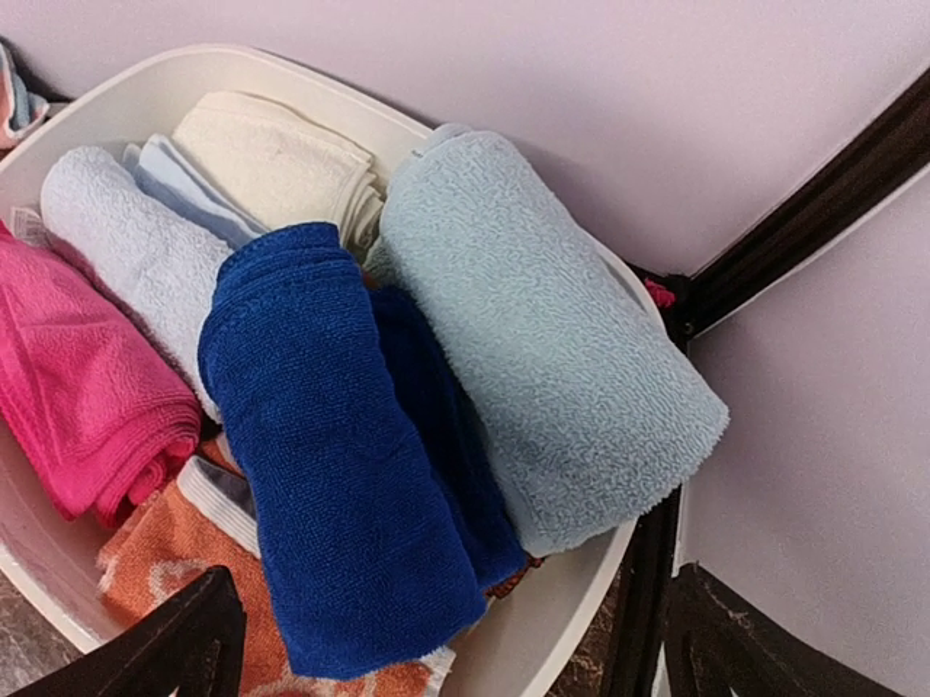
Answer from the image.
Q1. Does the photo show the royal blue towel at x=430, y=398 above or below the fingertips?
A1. above

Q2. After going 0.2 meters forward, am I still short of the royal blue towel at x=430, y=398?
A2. no

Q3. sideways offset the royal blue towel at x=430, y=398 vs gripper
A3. left by 0.009 meters

